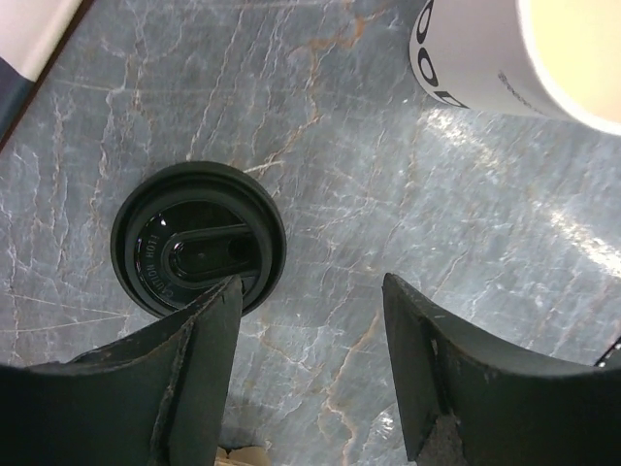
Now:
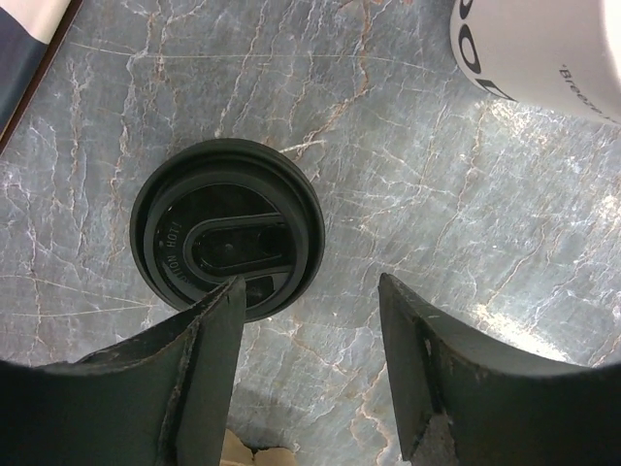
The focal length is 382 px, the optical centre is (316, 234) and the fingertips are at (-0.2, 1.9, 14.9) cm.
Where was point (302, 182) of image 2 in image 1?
[264, 197]
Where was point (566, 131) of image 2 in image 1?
[483, 150]
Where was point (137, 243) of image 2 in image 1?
[117, 255]
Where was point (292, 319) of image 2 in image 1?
[260, 322]
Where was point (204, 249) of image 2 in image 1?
[179, 258]
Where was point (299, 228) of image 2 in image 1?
[264, 238]
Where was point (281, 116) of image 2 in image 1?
[245, 141]
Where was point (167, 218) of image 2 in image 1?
[146, 232]
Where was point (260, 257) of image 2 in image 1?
[229, 264]
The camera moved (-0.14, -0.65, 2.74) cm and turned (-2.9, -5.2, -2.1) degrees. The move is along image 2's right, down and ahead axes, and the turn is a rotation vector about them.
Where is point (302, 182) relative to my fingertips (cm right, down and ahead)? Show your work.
Same point in image 1: (264, 197)
Lens distortion: small
With the camera's turn undone = (264, 197) rotated by (2.9, 5.2, 2.1) degrees = (300, 176)
Parallax in y = 176 - 182 = -6 px, too small to triangulate
Depth ≈ 17.8 cm
Right of the camera = (x - centre x) * depth / focal length = (302 - 316) * 17.8 / 382 = -0.7 cm
Down from the camera = (y - centre y) * depth / focal length = (182 - 234) * 17.8 / 382 = -2.4 cm
Offset = (right, down, depth) - fingertips = (-0.7, -2.4, 17.8) - (-0.2, 1.9, 14.9) = (-0.5, -4.3, 2.9) cm
Between the fingers? no
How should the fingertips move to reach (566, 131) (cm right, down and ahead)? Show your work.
Same point in image 1: (483, 150)
Lens distortion: small
With the camera's turn undone = (483, 150) rotated by (2.9, 5.2, 2.1) degrees = (532, 132)
Parallax in x = 532 - 566 = -34 px
Pixels from centre = 532 - 316 = 216 px
Depth = (focal length * move right - pixels from centre * move ahead) / parallax = (382 * (-0.14) - 216 * 2.74) / (-34) = (-53.48 - 591.84) / (-34) = -645.32 / (-34) = 19.0 cm
Right of the camera ≈ 12.6 cm
Down from the camera ≈ -5.2 cm
Offset = (right, down, depth) - fingertips = (12.6, -5.2, 19.0) - (-0.2, 1.9, 14.9) = (12.8, -7.1, 4.1) cm
Between the fingers? no
